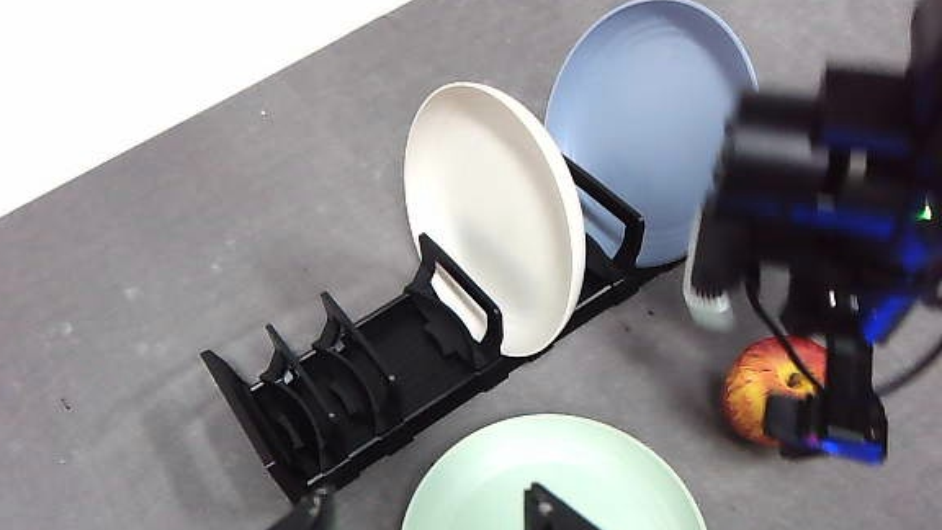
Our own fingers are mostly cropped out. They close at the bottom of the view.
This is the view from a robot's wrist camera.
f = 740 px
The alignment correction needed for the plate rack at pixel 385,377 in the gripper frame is 0.033 m left and 0.124 m down.
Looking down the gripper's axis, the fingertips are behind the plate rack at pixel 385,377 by 0.376 m.
